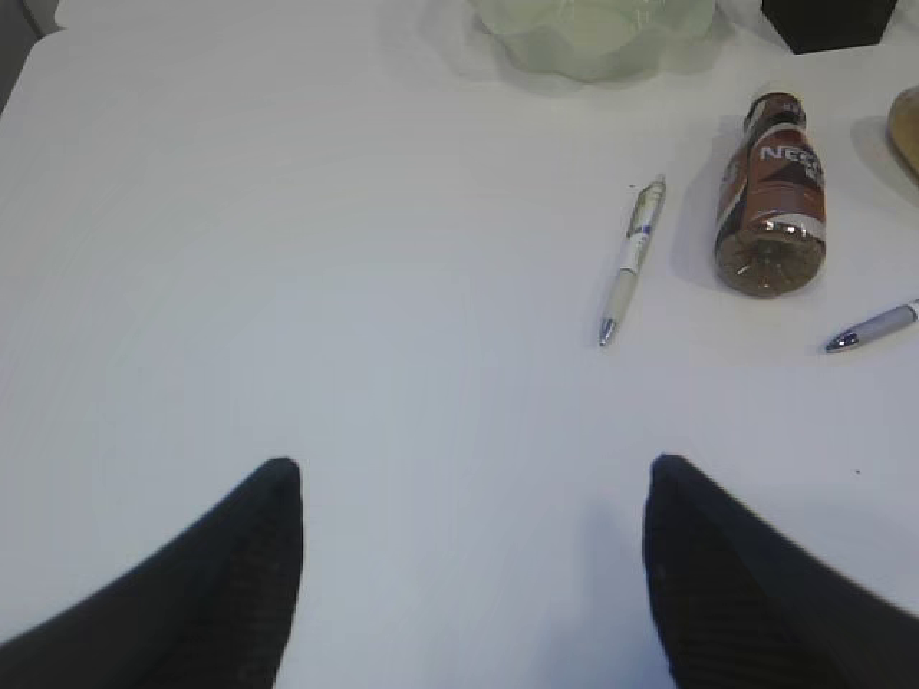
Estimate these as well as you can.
Projected onto the approach axis, the distance from the fingertips to the pen located at <649, 204> comes to 35 centimeters.
Centering the tool tip on the pen located at <649, 204> calls for a sideways translation of 12 centimeters to the right.
